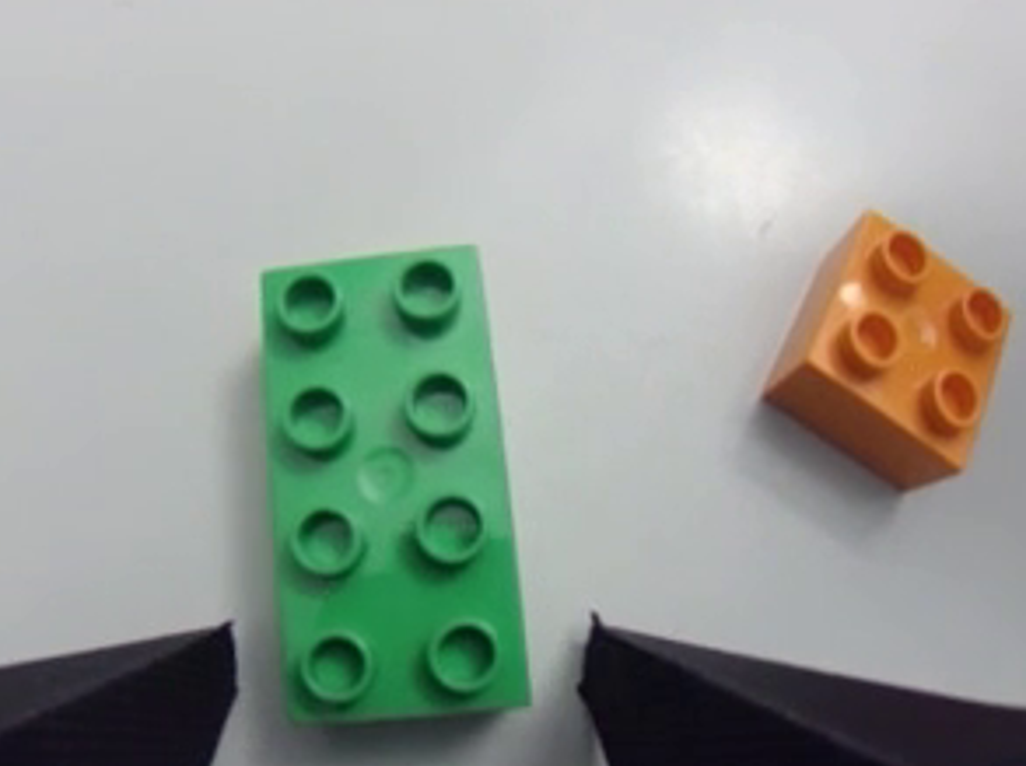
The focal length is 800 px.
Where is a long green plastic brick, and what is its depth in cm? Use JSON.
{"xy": [383, 414], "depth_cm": 10.5}
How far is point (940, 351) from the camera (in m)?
0.101
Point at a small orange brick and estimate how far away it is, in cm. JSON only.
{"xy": [880, 379], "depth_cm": 10.1}
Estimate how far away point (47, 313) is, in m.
0.136
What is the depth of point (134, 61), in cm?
14.7
